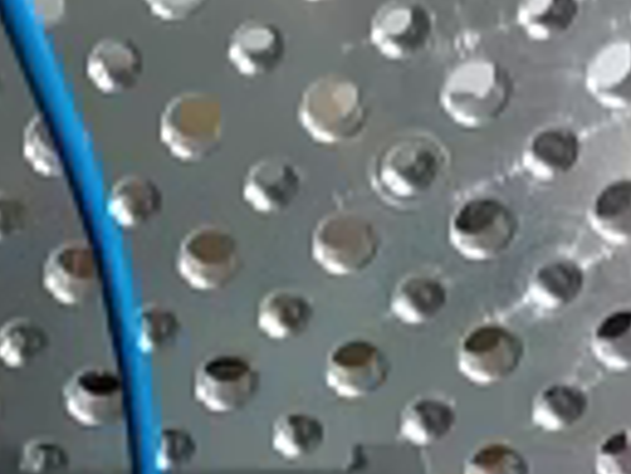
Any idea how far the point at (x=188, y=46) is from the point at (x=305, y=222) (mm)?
Around 31 millimeters, point to point.
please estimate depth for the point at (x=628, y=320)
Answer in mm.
That's 230 millimeters.
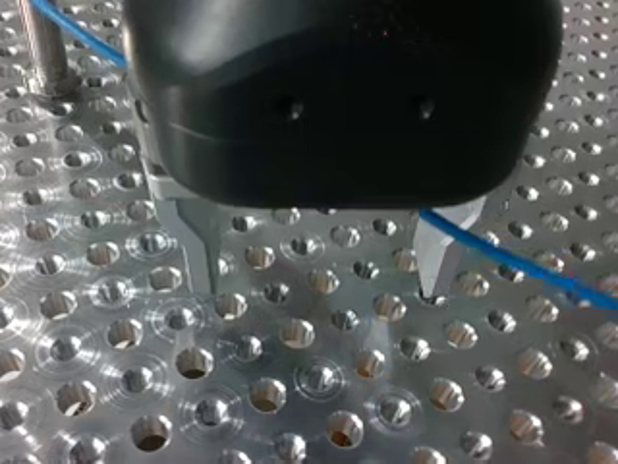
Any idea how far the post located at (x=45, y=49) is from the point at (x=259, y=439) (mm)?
Around 150 millimeters, point to point.
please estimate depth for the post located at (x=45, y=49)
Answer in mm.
That's 198 millimeters.
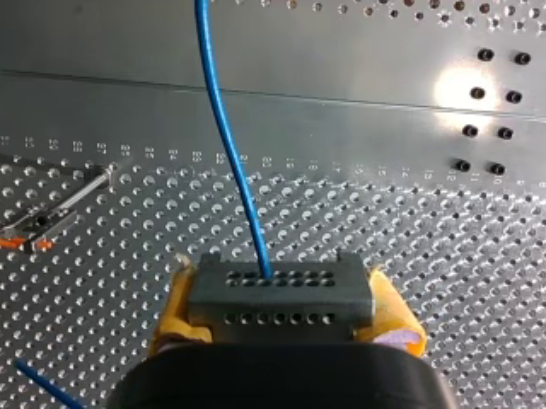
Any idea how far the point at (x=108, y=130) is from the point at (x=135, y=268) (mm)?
Around 126 millimeters, point to point.
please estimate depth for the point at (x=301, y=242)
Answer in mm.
That's 461 millimeters.
